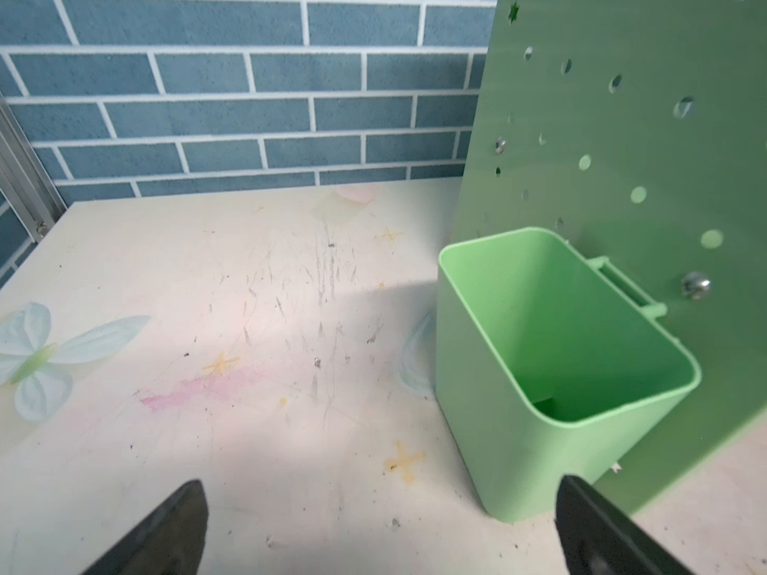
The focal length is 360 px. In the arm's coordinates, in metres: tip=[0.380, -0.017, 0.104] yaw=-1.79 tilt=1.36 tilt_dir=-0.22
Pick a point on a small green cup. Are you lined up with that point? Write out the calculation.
Small green cup: at (518, 390)
Going straight down, the gripper lands: below the image
Gap right in the image ≈ 0.044 m
Gap up in the image ≈ 0.026 m
Image right, in the arm's axes = (cos(yaw), sin(yaw)) = (cos(-1.79), sin(-1.79)) = (-0.217, -0.976)
Image up, in the arm's axes = (-sin(yaw), cos(yaw)) = (0.976, -0.217)
Move = gap right × image right + gap up × image up = 0.044 × (-0.217, -0.976) + 0.026 × (0.976, -0.217) = (0.016, -0.049) m
New position = tip + move = (0.380, -0.017) + (0.016, -0.049) = (0.396, -0.066) m
Length of the move = √(0.016² + (-0.049)²) = 0.052 m
Lined up (within 0.02 m)? 0.052 ≥ 0.02, so no
